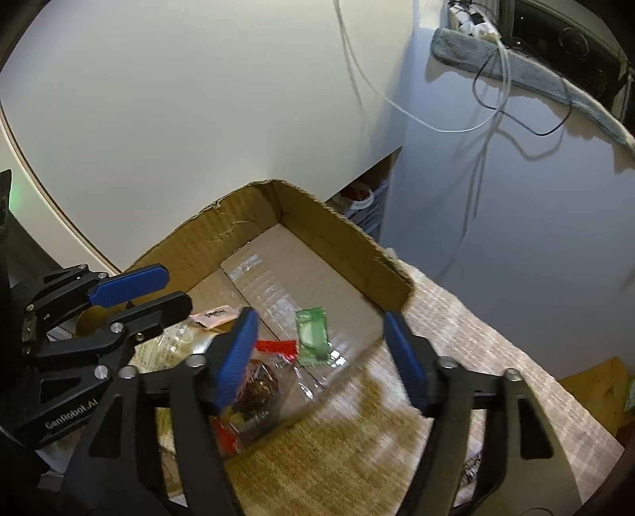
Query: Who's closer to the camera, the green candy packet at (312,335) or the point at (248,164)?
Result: The green candy packet at (312,335), by the look of it.
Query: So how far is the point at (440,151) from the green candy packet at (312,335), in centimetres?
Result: The distance is about 52.2 cm.
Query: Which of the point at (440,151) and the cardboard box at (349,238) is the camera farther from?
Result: The point at (440,151), it's more distant.
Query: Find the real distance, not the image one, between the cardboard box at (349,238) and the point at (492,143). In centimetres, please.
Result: About 44.5 cm, straight-line.
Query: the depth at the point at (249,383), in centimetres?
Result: The depth is 13.3 cm.
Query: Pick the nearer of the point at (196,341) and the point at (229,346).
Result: Pretty sure it's the point at (229,346).
